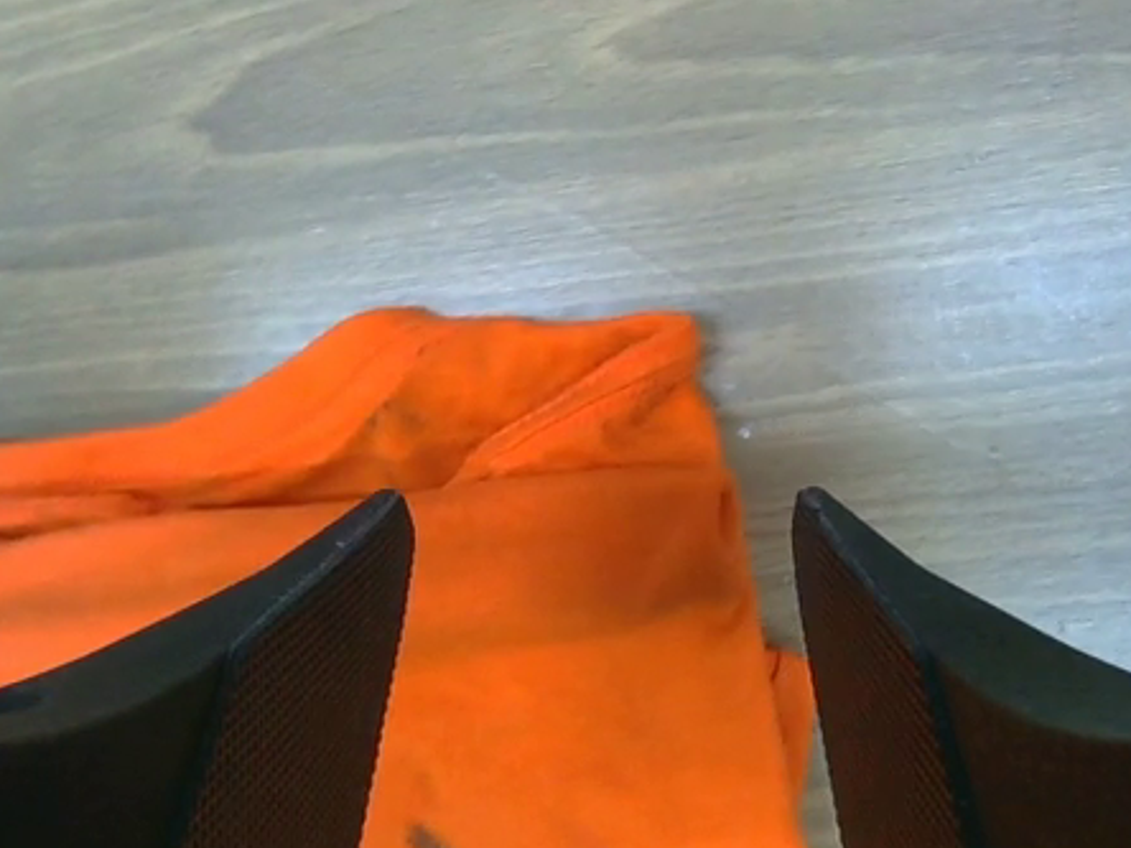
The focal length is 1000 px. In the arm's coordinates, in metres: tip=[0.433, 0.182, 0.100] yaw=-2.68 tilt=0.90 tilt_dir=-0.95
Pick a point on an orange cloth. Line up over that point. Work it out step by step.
Orange cloth: at (597, 744)
Where the gripper would land: (658, 481)
Gap right in the picture ≈ -0.014 m
Gap up in the picture ≈ -0.055 m
Picture right, in the arm's axes = (cos(yaw), sin(yaw)) = (cos(-2.68), sin(-2.68)) = (-0.895, -0.445)
Picture up, in the arm's axes = (-sin(yaw), cos(yaw)) = (0.445, -0.895)
Move = gap right × picture right + gap up × picture up = -0.014 × (-0.895, -0.445) + (-0.055) × (0.445, -0.895) = (-0.012, 0.055) m
New position = tip + move = (0.433, 0.182) + (-0.012, 0.055) = (0.421, 0.237) m
Length of the move = √((-0.012)² + 0.055²) = 0.056 m
Already lined up (within 0.02 m)? 0.056 ≥ 0.02, so no
